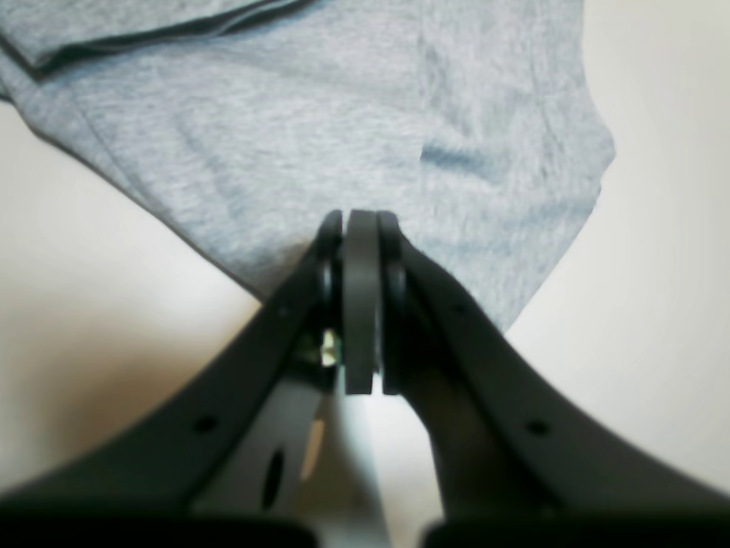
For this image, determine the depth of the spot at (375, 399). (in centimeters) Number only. 15.7
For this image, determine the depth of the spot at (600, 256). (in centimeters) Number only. 18.9
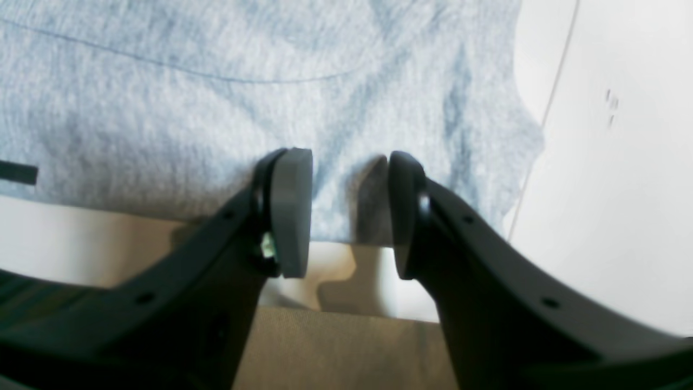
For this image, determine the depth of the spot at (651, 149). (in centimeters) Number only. 15.3
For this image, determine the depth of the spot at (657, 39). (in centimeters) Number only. 14.2
